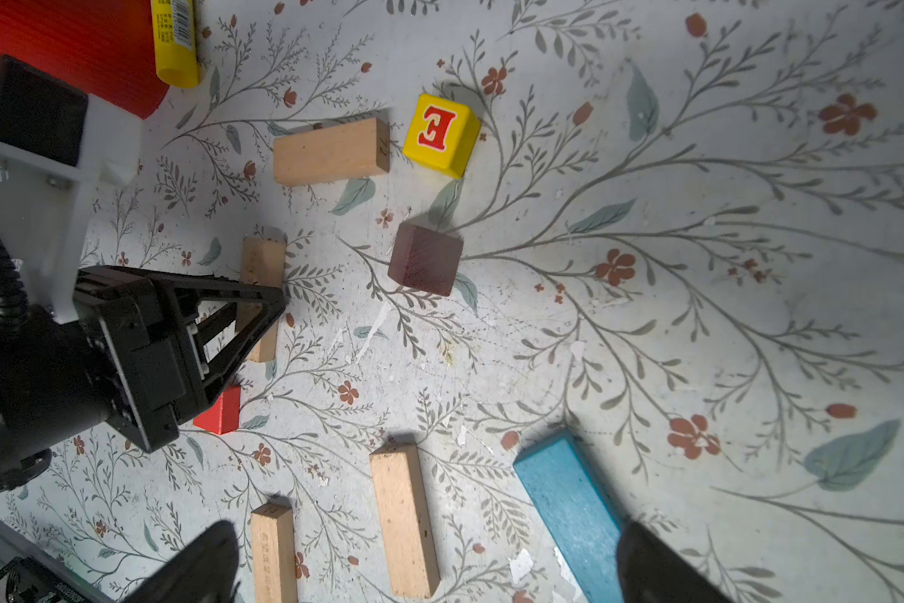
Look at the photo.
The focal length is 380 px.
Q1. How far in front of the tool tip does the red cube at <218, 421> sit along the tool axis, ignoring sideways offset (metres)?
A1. Approx. 0.151 m.

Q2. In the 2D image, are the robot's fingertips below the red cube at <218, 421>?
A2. Yes.

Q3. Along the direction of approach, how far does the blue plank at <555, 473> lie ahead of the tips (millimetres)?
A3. About 66 mm.

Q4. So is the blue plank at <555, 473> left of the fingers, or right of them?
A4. Right, judging by the image.

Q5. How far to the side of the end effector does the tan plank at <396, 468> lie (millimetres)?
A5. It comes to 15 mm left.

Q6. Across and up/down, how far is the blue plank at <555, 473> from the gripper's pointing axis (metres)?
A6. The gripper should go 0.061 m right and 0.049 m down.

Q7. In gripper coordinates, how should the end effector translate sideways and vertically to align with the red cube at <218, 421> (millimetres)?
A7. To center the red cube at <218, 421> on the tool axis, the gripper moves 144 mm left and 90 mm down.

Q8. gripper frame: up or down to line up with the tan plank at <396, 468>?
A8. To aim directly at the tan plank at <396, 468>, the end effector must shift, in its own frame, down.

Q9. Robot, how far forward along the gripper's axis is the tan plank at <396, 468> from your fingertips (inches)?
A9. Around 3.7 in to go.

